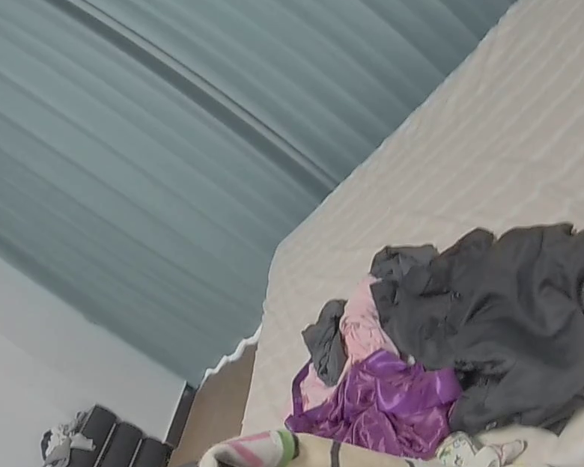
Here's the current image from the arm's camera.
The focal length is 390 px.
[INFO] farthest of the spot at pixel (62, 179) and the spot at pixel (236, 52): spot at pixel (62, 179)
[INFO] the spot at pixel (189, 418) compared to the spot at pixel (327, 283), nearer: spot at pixel (327, 283)
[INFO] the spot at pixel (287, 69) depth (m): 1.48
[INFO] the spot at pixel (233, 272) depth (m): 1.95
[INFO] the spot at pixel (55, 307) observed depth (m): 2.03
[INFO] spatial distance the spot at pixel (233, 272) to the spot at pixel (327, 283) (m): 1.04
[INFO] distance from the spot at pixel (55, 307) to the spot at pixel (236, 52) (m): 1.78
